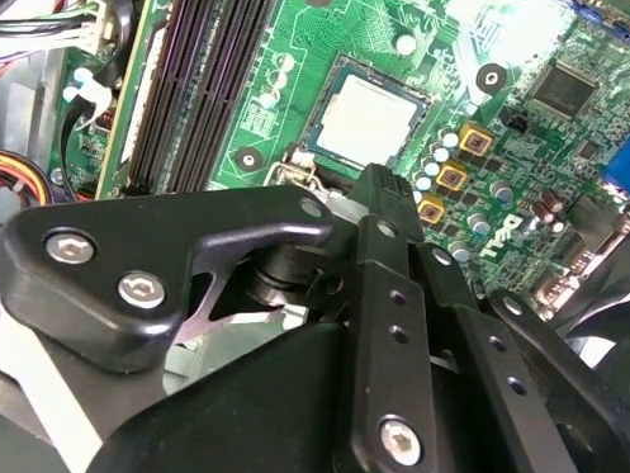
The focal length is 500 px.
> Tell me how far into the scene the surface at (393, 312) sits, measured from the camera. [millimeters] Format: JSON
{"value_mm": 88}
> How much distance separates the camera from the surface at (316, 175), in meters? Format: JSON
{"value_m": 0.218}
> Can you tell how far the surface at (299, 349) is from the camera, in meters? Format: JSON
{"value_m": 0.080}
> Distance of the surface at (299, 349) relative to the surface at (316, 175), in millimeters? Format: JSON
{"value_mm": 146}
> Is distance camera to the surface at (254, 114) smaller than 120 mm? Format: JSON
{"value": false}
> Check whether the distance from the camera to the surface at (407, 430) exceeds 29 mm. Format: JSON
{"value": true}
